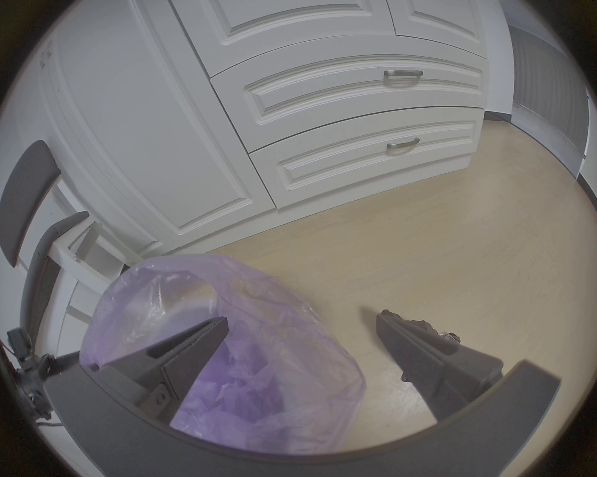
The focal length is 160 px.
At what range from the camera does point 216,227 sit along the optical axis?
1.587 feet

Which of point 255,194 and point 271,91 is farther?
point 255,194

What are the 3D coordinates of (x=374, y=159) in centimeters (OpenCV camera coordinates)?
(20.8, -21.9, 39.1)

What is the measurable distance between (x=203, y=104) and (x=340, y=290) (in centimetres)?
49.7

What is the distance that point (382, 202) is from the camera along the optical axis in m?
0.469

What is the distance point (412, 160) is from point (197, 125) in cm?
57.7

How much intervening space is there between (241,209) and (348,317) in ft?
1.299

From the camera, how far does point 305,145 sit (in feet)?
1.125

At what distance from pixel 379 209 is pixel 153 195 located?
671mm

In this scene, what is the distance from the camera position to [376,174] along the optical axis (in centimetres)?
42.4

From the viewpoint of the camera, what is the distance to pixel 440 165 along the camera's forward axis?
421 mm

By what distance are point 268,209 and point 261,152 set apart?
172mm

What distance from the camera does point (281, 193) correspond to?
17.09 inches

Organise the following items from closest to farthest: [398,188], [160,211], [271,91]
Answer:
[271,91], [160,211], [398,188]

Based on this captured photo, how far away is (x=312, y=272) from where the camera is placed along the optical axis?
40.6 cm

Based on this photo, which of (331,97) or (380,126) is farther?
(380,126)

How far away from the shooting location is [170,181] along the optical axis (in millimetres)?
338

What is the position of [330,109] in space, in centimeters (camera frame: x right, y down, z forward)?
(6.8, -27.7, 28.4)

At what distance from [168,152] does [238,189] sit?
201mm

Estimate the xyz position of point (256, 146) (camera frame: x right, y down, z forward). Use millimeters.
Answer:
(-95, -209, 325)

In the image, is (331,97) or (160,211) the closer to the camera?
(331,97)

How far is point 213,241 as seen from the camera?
54.1cm

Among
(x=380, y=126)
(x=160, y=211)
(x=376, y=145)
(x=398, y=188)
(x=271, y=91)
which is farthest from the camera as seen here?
(x=398, y=188)
